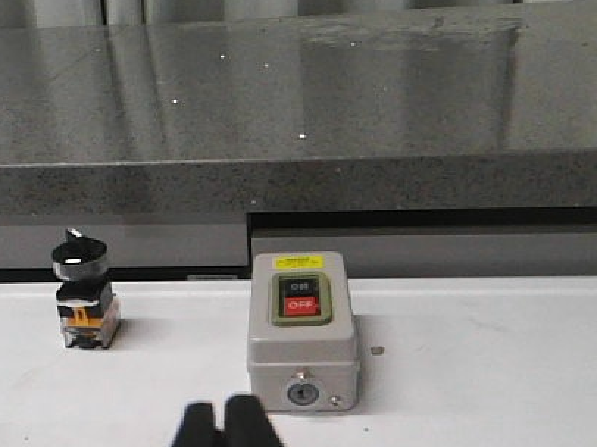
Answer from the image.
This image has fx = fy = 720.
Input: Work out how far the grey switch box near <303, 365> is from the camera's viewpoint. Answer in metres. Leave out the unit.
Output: 0.380
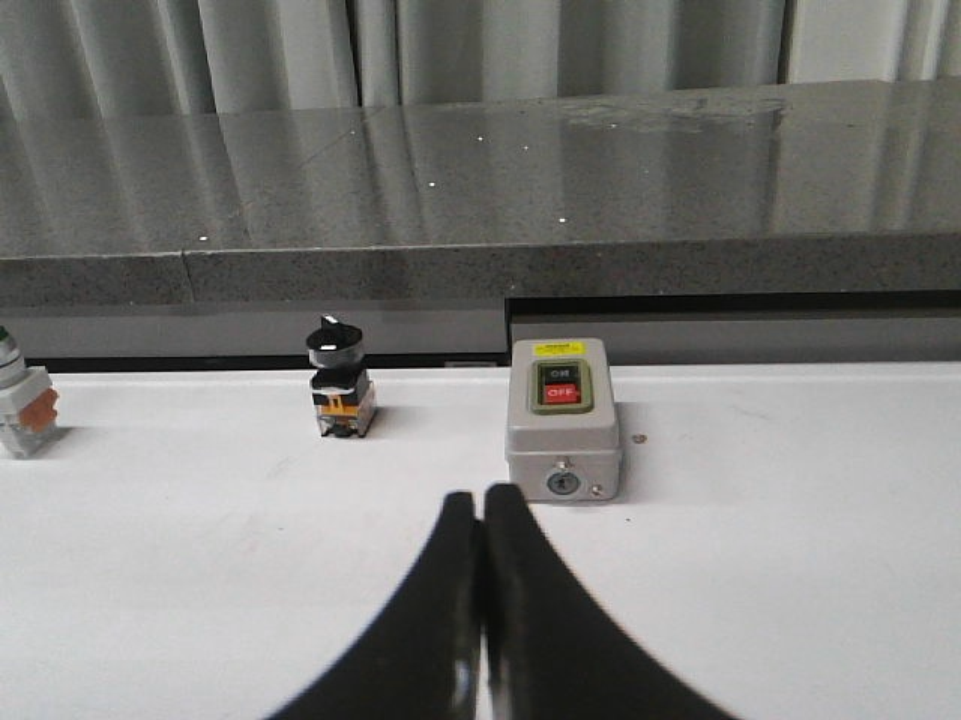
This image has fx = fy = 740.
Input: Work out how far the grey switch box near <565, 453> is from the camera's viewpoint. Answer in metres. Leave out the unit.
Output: 0.379
